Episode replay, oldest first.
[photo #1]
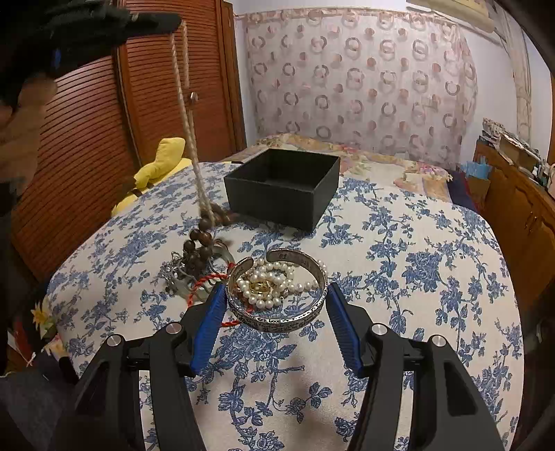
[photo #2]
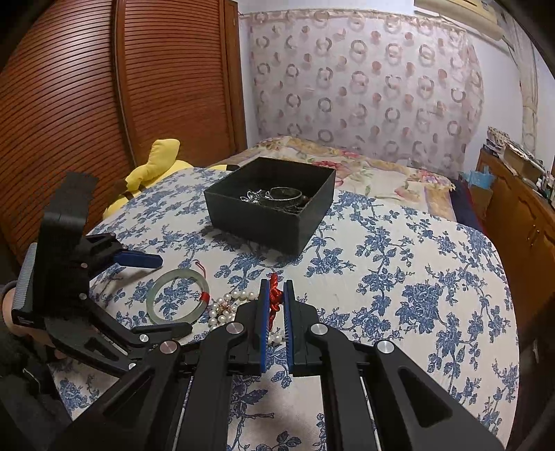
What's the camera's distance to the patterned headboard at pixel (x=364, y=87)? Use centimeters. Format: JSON {"answer_cm": 146}
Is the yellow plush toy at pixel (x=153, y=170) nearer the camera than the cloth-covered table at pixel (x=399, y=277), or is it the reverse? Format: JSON {"answer": "cloth-covered table"}
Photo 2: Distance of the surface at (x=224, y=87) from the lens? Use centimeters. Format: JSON {"answer_cm": 107}
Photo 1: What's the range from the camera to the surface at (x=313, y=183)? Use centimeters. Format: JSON {"answer_cm": 34}
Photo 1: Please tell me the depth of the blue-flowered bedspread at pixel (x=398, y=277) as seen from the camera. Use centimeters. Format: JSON {"answer_cm": 19}
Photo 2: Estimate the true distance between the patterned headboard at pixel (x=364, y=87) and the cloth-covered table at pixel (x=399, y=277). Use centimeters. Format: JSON {"answer_cm": 197}
